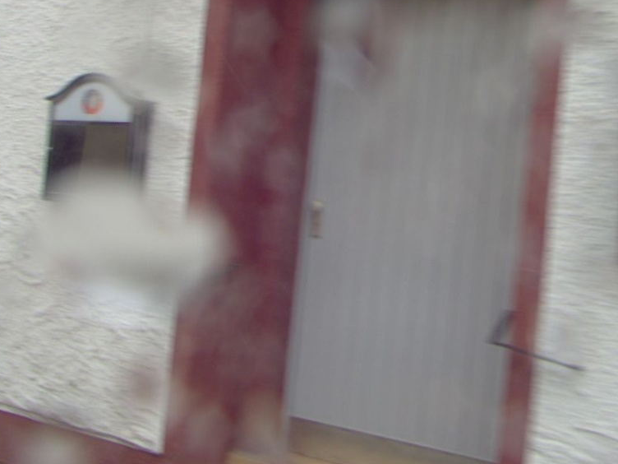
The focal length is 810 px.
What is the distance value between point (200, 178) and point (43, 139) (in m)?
0.90

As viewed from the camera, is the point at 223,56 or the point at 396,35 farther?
the point at 396,35

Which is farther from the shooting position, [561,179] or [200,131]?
[200,131]

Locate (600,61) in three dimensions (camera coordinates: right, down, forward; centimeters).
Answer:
(90, -51, 253)

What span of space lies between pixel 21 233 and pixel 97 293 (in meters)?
0.53

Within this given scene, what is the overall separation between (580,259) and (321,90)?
4.86 feet

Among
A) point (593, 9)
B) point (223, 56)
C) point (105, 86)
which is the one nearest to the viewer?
point (593, 9)

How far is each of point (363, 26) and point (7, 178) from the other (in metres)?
1.78

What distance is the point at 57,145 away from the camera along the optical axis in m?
3.58

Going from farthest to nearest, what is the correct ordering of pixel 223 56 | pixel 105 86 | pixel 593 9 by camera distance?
pixel 105 86 > pixel 223 56 > pixel 593 9

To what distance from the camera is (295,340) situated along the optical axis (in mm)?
3570

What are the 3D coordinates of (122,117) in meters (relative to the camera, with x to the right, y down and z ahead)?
(-0.77, -0.46, 3.33)

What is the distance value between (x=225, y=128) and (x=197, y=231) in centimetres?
41

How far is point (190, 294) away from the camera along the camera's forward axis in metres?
3.21

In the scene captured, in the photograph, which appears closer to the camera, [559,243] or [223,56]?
[559,243]

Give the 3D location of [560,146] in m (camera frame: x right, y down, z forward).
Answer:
(0.79, -0.26, 2.56)

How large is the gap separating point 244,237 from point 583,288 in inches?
55.6

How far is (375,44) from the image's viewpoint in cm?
349

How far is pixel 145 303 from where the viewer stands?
130 inches

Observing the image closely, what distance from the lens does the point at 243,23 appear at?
128 inches

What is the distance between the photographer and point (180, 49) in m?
3.29

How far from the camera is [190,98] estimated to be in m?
3.26

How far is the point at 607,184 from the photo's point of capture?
8.21 feet
